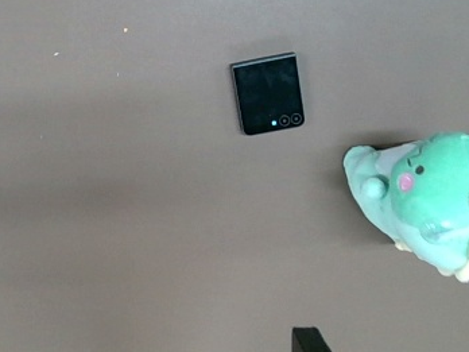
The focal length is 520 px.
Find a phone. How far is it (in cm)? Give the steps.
Position in the image: (267, 80)
Edge pixels: (262, 58), (275, 130)
Span in the image = √((275 - 262)² + (130 - 58)²) = 73 px
Real span ≈ 8.2 cm
Depth = focal length · real span / span in the image = 520 · 8.2 / 73 = 58.4 cm
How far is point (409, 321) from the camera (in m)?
0.657
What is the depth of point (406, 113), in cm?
59.7
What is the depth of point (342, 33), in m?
0.579
